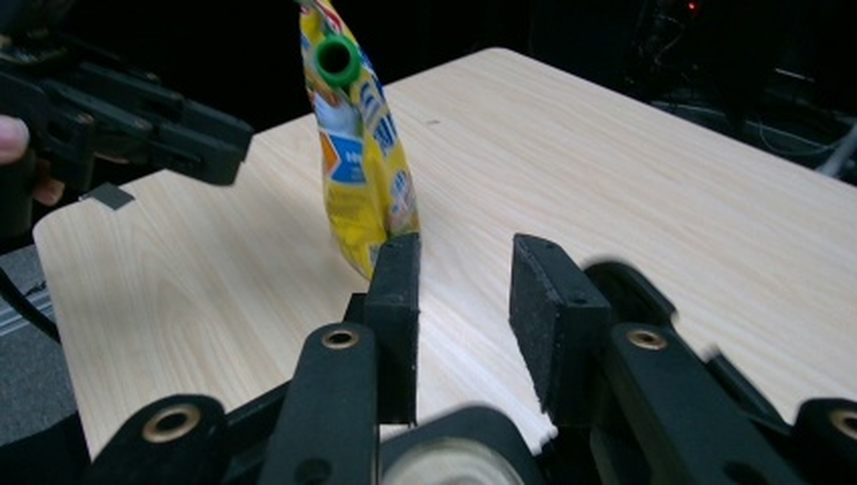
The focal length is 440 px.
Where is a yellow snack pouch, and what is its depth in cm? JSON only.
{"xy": [370, 197], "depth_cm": 25.2}
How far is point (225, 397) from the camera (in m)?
0.268
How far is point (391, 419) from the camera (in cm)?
7.9
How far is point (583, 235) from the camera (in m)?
0.363
